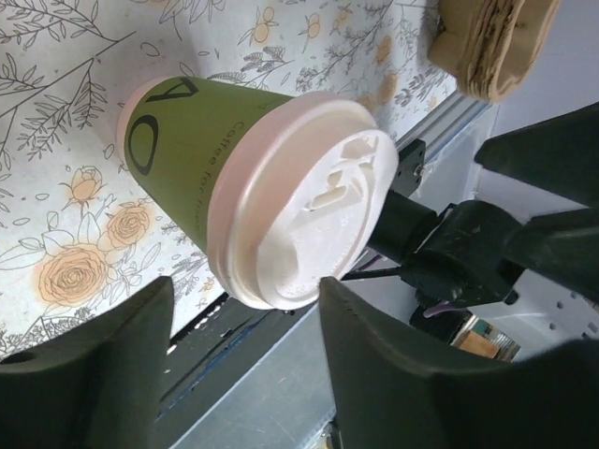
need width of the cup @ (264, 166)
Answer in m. 0.077m
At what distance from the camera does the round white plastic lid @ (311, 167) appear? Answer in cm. 12.6cm
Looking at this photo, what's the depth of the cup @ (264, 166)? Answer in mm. 126mm
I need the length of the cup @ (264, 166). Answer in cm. 11.4cm
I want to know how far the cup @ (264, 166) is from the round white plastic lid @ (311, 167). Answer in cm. 1.5cm
